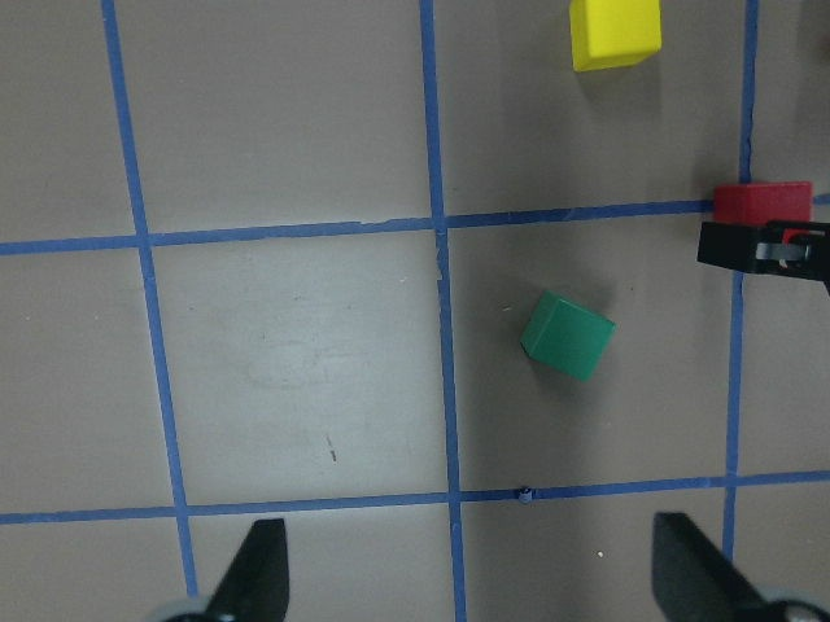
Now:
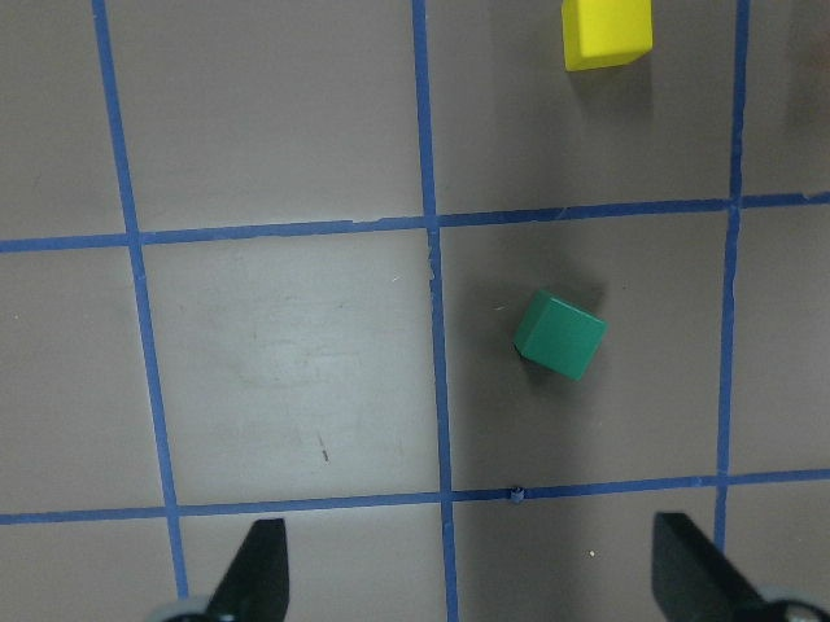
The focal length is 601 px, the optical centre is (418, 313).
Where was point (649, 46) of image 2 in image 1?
[657, 46]
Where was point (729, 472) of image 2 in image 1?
[738, 473]
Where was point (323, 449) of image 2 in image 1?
[331, 449]
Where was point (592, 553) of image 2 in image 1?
[600, 554]
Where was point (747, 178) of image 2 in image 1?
[757, 178]
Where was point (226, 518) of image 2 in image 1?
[234, 518]
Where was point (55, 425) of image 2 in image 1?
[65, 425]
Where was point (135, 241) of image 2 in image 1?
[145, 243]
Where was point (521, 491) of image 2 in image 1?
[530, 492]
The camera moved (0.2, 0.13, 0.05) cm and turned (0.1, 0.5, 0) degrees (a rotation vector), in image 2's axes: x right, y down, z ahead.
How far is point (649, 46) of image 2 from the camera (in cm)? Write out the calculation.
In image 1: (657, 46)
Lens distortion: small
Corrected for the turn = (657, 46) rotated by (-0.1, -0.5, 0) degrees = (651, 48)
Parallax in x = 651 - 649 = 2 px, too small to triangulate
Depth by eye ~ 40.9 cm
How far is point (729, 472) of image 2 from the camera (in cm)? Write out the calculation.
In image 1: (738, 473)
Lens distortion: small
Corrected for the turn = (738, 473) rotated by (-0.1, -0.5, 0) degrees = (731, 473)
Parallax in x = 731 - 729 = 2 px, too small to triangulate
Depth by eye ~ 52.2 cm
